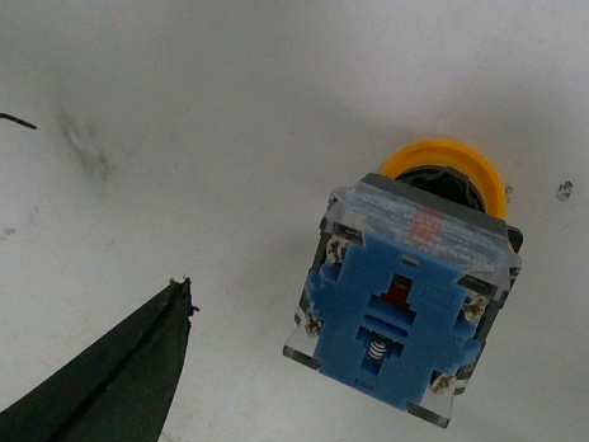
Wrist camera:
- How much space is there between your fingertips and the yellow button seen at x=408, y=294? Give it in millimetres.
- 14 mm
